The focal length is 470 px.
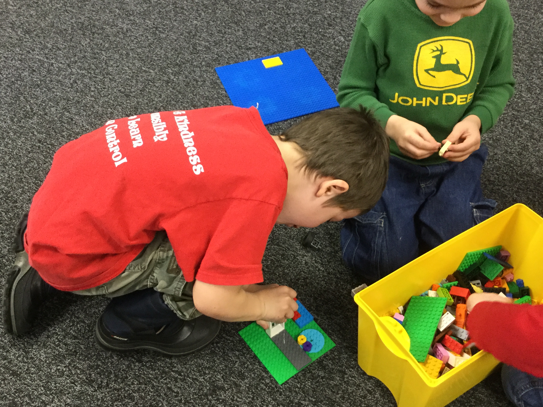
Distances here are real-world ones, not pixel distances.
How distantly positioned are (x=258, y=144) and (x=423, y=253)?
523 mm

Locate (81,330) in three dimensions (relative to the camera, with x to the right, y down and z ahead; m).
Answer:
(-0.38, 0.26, 0.94)

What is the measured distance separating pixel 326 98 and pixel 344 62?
17cm

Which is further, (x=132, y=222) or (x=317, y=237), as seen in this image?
(x=317, y=237)

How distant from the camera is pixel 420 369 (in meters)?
0.68

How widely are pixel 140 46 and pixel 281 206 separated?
3.41ft

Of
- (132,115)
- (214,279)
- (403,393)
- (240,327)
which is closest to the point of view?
(214,279)

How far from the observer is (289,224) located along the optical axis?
0.79m

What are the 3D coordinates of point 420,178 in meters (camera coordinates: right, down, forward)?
(0.32, -0.05, 0.99)

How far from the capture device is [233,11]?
161 centimetres

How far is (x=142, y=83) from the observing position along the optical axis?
1375 millimetres

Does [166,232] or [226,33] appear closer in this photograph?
[166,232]

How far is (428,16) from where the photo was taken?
846mm

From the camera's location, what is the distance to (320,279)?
103 cm

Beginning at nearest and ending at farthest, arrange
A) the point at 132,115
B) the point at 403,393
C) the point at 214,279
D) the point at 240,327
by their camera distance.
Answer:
the point at 214,279 < the point at 403,393 < the point at 240,327 < the point at 132,115

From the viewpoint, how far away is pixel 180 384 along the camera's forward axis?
881mm

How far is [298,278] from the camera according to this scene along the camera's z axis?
40.6 inches

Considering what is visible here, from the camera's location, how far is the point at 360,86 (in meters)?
0.96

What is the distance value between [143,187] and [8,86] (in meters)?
0.96

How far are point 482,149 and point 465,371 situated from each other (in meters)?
0.53

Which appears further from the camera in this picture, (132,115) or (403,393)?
(132,115)

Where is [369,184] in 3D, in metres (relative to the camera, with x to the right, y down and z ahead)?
(0.15, -0.03, 0.71)

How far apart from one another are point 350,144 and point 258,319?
33 centimetres
